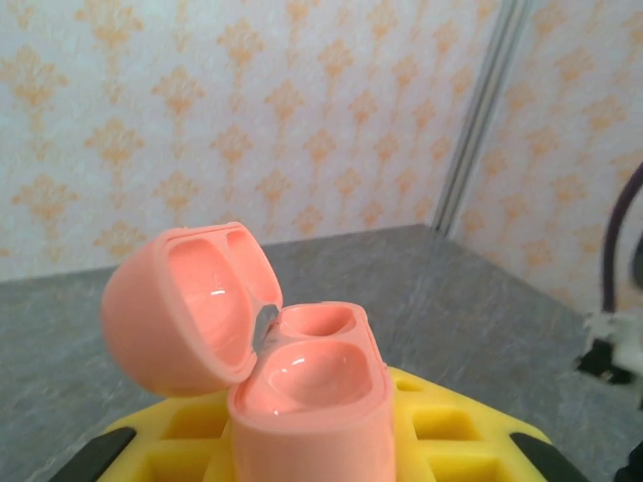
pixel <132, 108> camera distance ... 44.1 cm.
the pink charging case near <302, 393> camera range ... 6.7 cm.
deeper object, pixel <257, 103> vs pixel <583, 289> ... Pixel <583, 289>.
